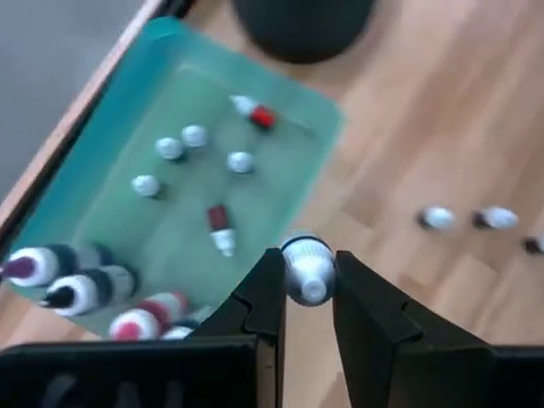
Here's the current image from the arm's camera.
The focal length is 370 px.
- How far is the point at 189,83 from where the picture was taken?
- Roughly 37 centimetres.
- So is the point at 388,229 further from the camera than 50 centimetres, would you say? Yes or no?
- No.
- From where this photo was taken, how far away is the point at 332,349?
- Roughly 34 centimetres.
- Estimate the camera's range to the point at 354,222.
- Roughly 35 centimetres.
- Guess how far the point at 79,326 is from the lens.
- Roughly 35 centimetres.
